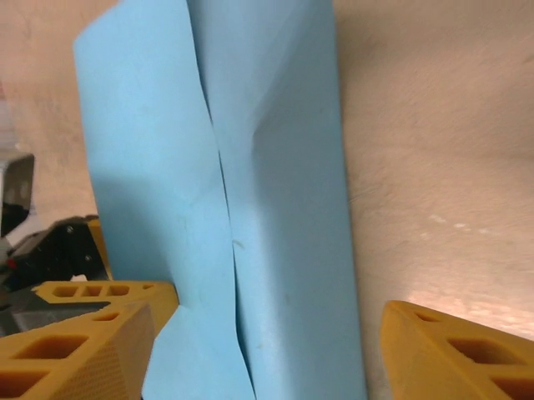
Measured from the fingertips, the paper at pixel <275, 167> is 5.7 centimetres away.
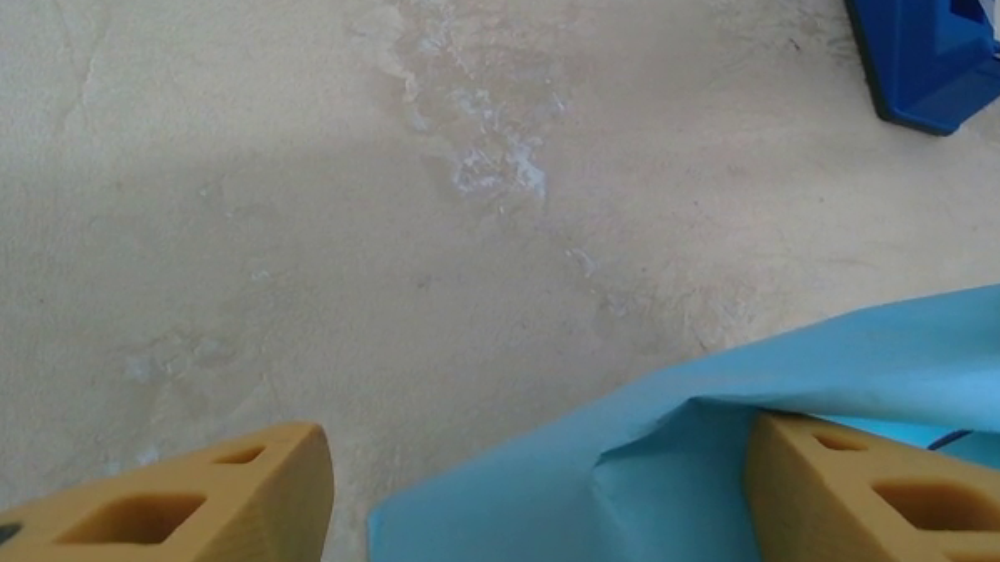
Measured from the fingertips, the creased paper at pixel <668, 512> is 2.2 centimetres away.
